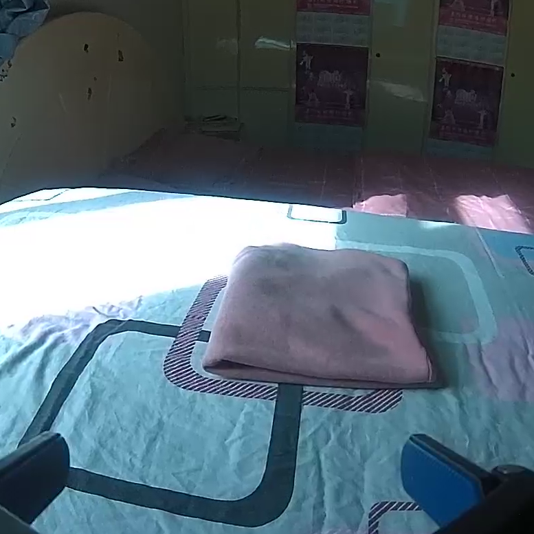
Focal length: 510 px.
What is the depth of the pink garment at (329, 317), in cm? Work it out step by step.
Real size ≈ 21.5 cm
Edges: (218, 308), (414, 324)
Size in pixels = sqrt((414 - 218)^2 + (324 - 308)^2) = 197 px
Depth = focal length * real size / size in pixels = 510 * 21.5 / 197 = 55.7 cm
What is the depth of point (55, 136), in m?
1.443
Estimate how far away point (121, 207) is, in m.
0.916
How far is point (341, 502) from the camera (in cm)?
39.6
